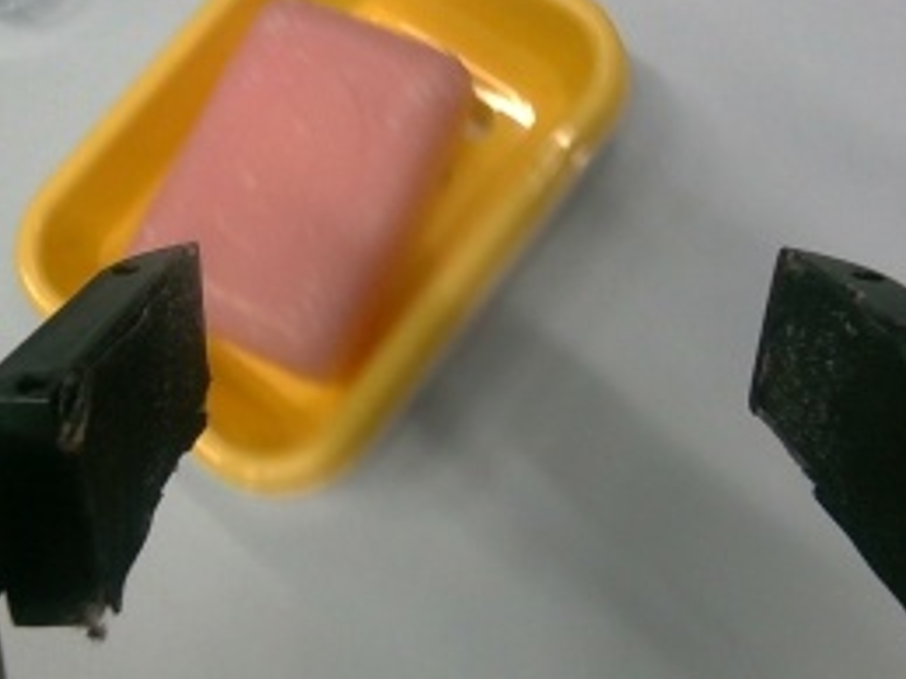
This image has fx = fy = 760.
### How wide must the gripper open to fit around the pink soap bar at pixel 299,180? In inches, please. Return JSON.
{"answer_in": 2.0}

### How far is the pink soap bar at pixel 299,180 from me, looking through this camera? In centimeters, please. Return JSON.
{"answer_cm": 16.0}

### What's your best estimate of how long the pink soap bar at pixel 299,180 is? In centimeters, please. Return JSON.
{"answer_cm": 7.5}

